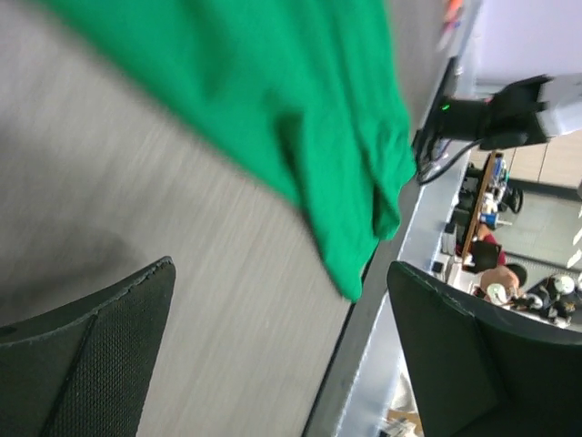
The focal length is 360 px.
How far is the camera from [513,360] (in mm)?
68

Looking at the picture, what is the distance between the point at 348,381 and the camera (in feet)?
1.586

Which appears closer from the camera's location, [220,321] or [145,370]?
[145,370]

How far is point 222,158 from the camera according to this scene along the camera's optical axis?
0.179 metres

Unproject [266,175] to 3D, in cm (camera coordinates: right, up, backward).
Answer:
(-1.4, 2.6, -20.6)

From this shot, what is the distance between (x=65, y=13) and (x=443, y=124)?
52.8 cm

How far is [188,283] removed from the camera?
0.179m

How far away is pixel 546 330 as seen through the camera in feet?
0.239

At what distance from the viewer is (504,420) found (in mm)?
73

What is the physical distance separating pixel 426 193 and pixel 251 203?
500 millimetres

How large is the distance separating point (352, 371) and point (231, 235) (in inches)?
14.52

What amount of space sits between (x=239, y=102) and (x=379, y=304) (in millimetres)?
427

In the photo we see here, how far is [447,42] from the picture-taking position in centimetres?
52.0

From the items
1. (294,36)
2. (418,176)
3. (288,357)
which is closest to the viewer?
(294,36)

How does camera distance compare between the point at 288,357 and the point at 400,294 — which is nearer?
the point at 400,294

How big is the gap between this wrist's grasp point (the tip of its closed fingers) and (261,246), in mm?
81

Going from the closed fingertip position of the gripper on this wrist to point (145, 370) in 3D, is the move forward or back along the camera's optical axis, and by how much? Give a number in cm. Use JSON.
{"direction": "back", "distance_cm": 3.3}

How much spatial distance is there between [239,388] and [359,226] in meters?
0.182

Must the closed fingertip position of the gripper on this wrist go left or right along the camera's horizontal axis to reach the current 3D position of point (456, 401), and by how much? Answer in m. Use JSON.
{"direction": "right", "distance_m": 0.045}

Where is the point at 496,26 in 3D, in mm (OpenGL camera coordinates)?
(412, 390, -712)

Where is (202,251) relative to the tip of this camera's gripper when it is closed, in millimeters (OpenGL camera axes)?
(-42, 2, -33)

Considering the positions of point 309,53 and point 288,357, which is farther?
point 288,357

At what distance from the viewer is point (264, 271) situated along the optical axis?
238 mm

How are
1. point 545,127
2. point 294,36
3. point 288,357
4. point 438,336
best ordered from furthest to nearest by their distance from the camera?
point 545,127
point 288,357
point 294,36
point 438,336

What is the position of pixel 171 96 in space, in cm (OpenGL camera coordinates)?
(-4.7, 4.9, -14.0)

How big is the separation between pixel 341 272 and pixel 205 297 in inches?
6.91

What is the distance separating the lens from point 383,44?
0.286 meters
